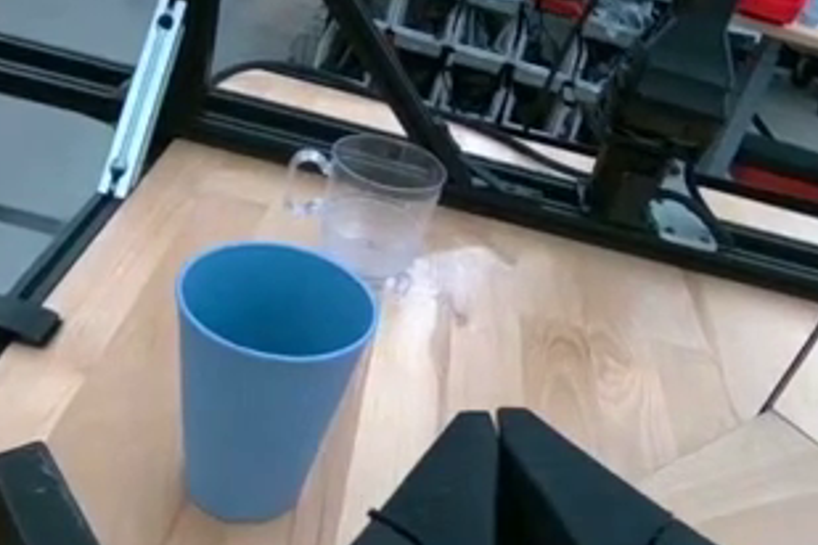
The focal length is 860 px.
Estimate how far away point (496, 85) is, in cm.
234.0
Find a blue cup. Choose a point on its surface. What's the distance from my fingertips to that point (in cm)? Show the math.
Where the fingertips would meet: pixel (489, 444), depth ≈ 10.9 cm
Blue cup: pixel (276, 308), depth ≈ 38.6 cm
Forward = object depth - fingertip depth = 38.6 - 10.9 = 27.7 cm
Right of the fingertips ≈ -6.9 cm
Down from the fingertips ≈ -1.4 cm
Total distance = √(forward² + right² + down²) = √(27.7² + (-6.9)² + (-1.4)²) = 28.6 cm
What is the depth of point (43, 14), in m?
2.98
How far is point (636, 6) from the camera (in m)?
2.13
